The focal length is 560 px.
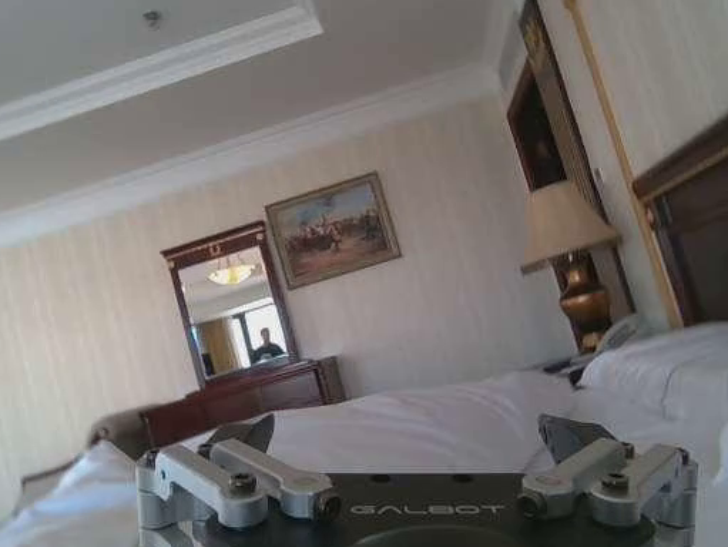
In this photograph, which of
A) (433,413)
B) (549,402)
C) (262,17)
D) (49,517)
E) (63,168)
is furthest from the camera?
(63,168)

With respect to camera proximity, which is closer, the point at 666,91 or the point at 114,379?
the point at 666,91

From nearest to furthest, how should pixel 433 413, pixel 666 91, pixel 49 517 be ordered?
pixel 49 517 → pixel 433 413 → pixel 666 91

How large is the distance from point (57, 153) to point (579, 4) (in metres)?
2.912

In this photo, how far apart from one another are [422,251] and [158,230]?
5.996 feet

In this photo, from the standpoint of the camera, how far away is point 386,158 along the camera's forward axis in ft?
12.386

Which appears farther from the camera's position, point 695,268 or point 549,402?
point 695,268

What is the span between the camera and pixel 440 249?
12.071 ft

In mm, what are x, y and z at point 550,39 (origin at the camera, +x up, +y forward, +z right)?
(1051, 2510, 837)

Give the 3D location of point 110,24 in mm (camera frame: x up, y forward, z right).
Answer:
(1123, 2588, -1144)

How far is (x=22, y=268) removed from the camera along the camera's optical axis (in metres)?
4.011

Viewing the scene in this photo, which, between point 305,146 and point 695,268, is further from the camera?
point 305,146

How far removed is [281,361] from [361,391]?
1.848 ft

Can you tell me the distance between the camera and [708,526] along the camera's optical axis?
2.113 ft

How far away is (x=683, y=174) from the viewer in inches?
61.56

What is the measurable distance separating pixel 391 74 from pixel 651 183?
218.0cm

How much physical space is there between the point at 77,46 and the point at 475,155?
2332 millimetres

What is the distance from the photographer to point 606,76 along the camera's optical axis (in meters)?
2.042

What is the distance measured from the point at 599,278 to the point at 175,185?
2.819m

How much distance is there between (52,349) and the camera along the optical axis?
393.1cm

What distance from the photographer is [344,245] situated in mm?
3749

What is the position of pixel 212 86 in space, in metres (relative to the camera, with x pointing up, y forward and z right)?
(1.025, 3.118, -0.825)

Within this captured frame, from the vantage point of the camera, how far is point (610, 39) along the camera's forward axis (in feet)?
6.324
